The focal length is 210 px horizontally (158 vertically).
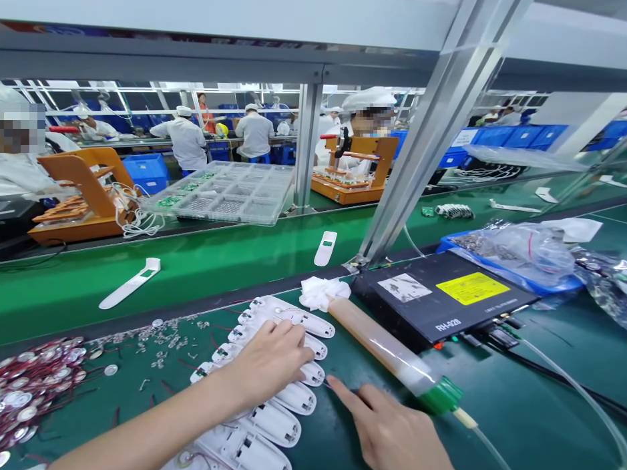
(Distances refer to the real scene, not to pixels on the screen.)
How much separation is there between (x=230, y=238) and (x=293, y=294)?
448 mm

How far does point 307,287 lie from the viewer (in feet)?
1.334

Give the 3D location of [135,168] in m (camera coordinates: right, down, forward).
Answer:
(-2.164, -1.083, 2.134)

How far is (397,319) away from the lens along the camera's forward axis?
13.56 inches

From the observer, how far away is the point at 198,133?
8.264 ft

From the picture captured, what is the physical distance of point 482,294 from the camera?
400 mm

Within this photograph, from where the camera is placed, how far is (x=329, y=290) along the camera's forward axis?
1.324 feet

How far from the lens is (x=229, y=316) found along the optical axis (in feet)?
1.100

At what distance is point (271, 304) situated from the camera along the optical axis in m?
0.363

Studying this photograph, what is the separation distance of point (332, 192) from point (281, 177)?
21.2 cm

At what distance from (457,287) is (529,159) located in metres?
1.370

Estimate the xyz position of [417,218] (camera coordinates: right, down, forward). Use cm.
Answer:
(35.3, -7.6, 81.2)

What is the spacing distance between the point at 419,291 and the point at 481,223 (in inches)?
23.36

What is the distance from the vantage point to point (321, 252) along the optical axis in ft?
1.772

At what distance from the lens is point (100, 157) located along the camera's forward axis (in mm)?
595

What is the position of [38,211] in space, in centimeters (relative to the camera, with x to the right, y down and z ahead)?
(-88.0, -10.0, 50.1)

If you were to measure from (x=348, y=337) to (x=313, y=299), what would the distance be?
89 millimetres
